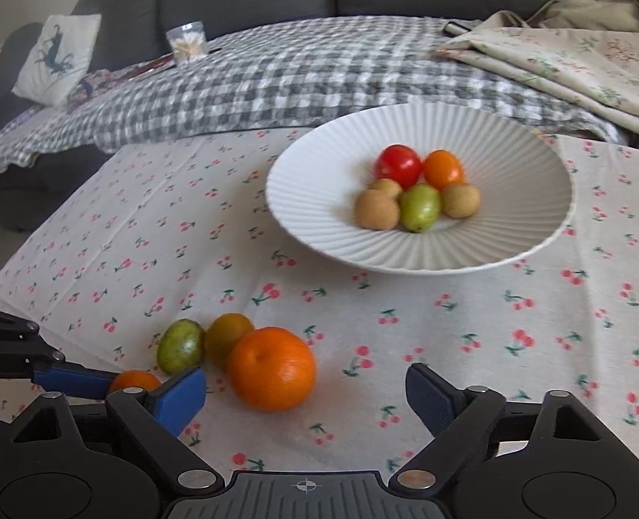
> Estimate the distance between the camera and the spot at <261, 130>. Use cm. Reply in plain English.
Looking through the camera, the spot at <261, 130> is about 41.7 cm away.
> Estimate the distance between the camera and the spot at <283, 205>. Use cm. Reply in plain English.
Looking through the camera, the spot at <283, 205> is about 23.7 cm away.
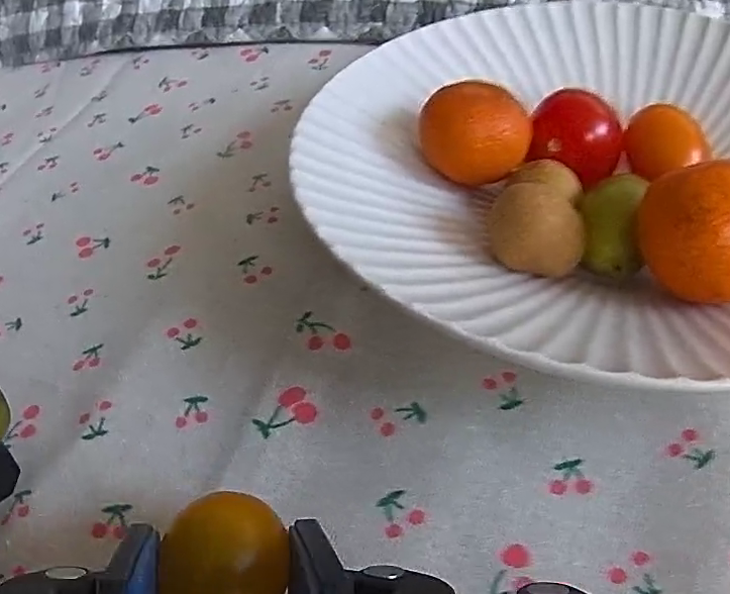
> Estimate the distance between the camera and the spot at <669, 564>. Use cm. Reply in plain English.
Looking through the camera, the spot at <669, 564> is about 15.6 cm away.
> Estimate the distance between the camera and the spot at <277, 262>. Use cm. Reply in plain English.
Looking through the camera, the spot at <277, 262> is about 25.1 cm away.
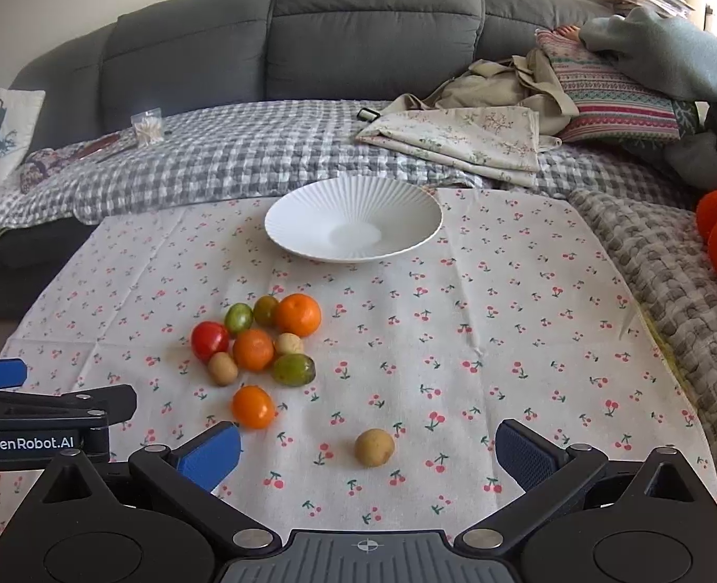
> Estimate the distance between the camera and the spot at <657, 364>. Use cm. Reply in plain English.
Looking through the camera, the spot at <657, 364> is about 28.8 cm away.
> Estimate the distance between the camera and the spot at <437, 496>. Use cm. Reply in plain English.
Looking through the camera, the spot at <437, 496> is about 23.5 cm away.
